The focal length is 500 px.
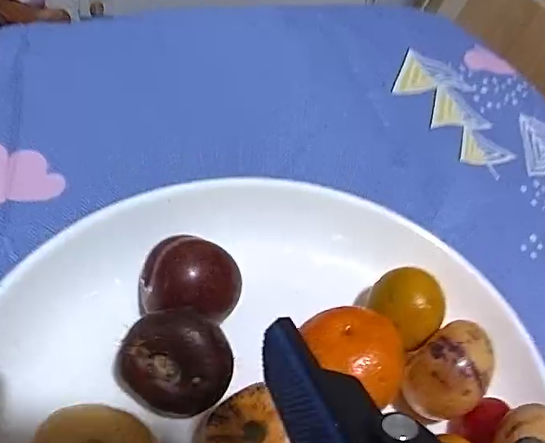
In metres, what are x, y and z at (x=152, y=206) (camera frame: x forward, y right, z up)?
(0.211, -0.052, 0.006)

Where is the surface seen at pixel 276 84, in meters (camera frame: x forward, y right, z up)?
(0.351, 0.006, 0.096)

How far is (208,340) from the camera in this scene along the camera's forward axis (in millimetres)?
170

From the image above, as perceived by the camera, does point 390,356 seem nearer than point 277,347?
No

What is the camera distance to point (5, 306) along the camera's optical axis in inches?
6.39

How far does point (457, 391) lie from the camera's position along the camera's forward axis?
0.182 meters

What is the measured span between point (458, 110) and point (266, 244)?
23.8 centimetres

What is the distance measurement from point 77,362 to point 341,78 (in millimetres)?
288

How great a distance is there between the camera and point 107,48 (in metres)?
0.329

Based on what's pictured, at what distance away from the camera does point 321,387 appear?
94mm

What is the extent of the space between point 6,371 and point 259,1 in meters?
1.272

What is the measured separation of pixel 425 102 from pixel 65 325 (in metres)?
0.318

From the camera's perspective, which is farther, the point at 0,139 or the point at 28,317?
the point at 0,139

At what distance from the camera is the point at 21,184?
24.0 cm

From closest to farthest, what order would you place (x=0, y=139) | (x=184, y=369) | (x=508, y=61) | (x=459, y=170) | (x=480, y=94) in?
(x=184, y=369), (x=0, y=139), (x=459, y=170), (x=480, y=94), (x=508, y=61)

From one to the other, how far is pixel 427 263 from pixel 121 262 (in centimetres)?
14.5

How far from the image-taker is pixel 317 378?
0.316ft

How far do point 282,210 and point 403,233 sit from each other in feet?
0.201

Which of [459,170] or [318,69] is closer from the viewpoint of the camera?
[459,170]

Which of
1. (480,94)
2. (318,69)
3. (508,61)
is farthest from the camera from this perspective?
(508,61)

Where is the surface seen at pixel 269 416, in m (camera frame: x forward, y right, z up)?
(0.160, 0.002, -0.065)

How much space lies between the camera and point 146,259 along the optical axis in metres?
0.194

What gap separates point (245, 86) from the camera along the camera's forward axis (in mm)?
341
